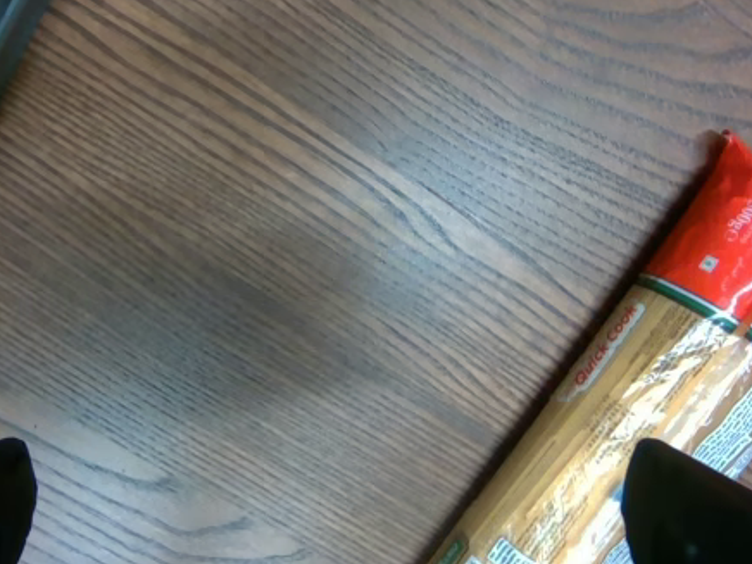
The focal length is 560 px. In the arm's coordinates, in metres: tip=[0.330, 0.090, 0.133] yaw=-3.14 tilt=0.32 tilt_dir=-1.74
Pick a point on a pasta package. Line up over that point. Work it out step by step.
Pasta package: pixel (735, 319)
Spot straight below the gripper: (300, 307)
Error right in the picture ≈ 0.170 m
Error up in the picture ≈ 0.001 m
Picture right, in the arm's axes = (cos(yaw), sin(yaw)) = (cos(-3.14), sin(-3.14)) = (-1.000, -0.002)
Picture up, in the arm's axes = (-sin(yaw), cos(yaw)) = (0.002, -1.000)
Move = error right · picture right + error up · picture up = 0.170 · (-1.000, -0.002) + 0.001 · (0.002, -1.000) = (-0.170, -0.001) m
Target = tip + move = (0.330, 0.090) + (-0.170, -0.001) = (0.160, 0.089) m
Length of the move = √((-0.170)² + (-0.001)²) = 0.170 m
Lined up already (within 0.02 m)? 0.170 ≥ 0.02, so no
